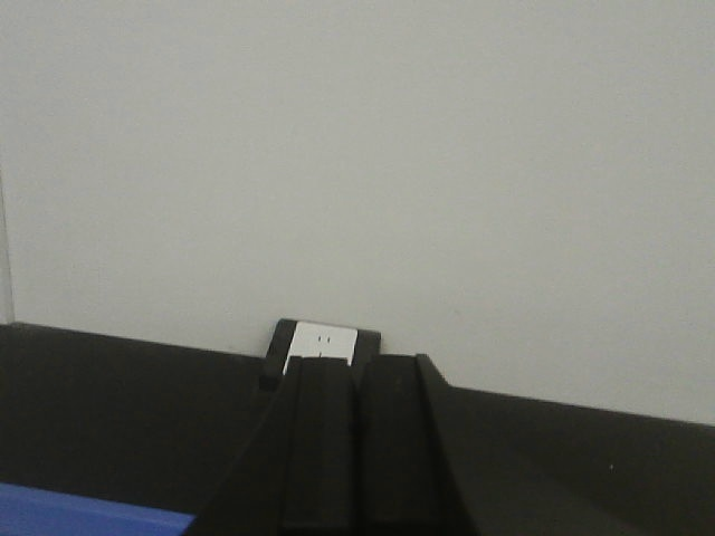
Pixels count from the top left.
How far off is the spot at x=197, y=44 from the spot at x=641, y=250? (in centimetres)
63.5 cm
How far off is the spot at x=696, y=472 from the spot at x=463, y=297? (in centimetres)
33.4 cm
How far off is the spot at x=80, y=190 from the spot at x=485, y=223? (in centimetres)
57.2 cm
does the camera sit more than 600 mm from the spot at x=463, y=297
Yes
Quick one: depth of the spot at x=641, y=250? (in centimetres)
71.2 cm
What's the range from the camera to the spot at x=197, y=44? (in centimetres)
73.2 cm
